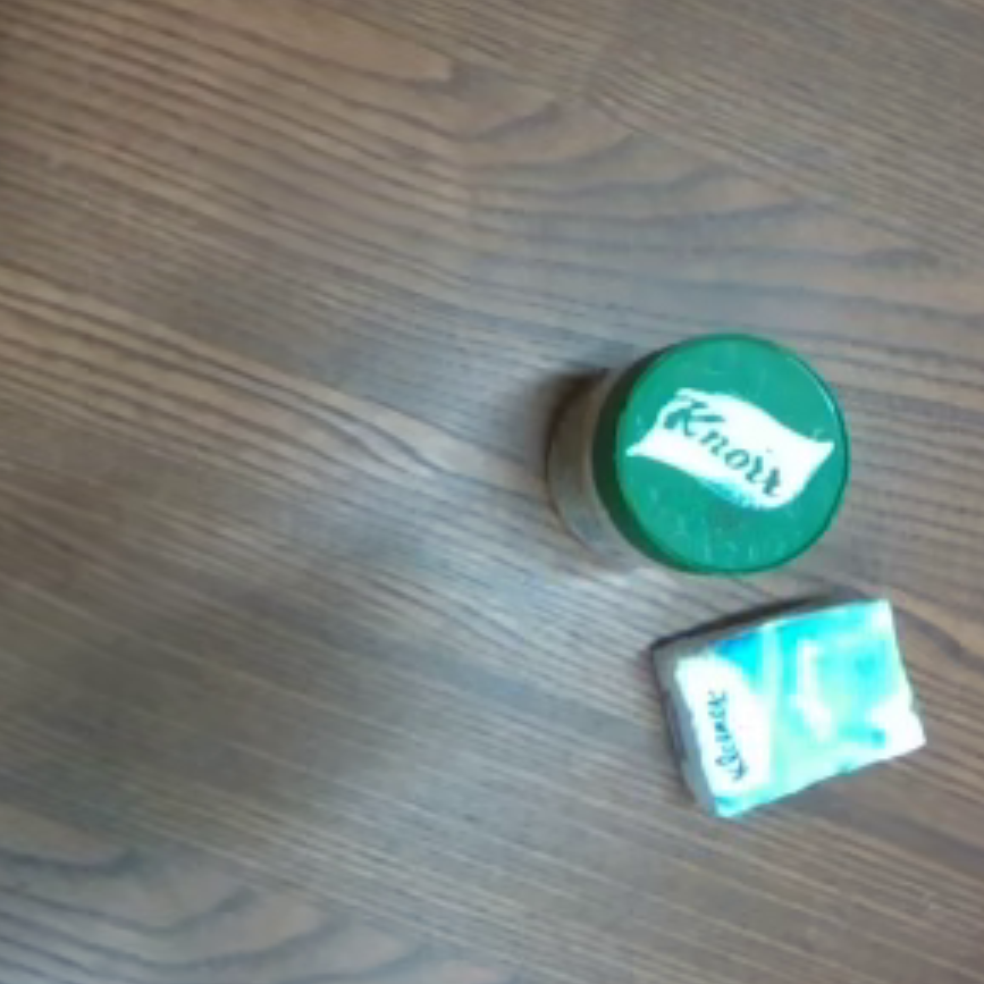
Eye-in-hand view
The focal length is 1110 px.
(1) If a printer prints this photo starting from its bottom edge, which of the green-lidded jar or the teal packet near (791,696) gets printed first?
Solution: the teal packet
(2) Sweeping upward from the bottom border of the picture, would the green-lidded jar be reached after the teal packet near (791,696)?
Solution: yes
(3) Should a person facing the camera turn left to look at the teal packet near (791,696)?
Solution: yes
(4) The green-lidded jar should sit in the middle of the final image. Adding canvas is not allowed, only trimming: which side, left or right?
Solution: left
(5) Between saying the green-lidded jar is on the photo's right and saying it is on the photo's left, which is accurate, the second or the first?
Solution: the first
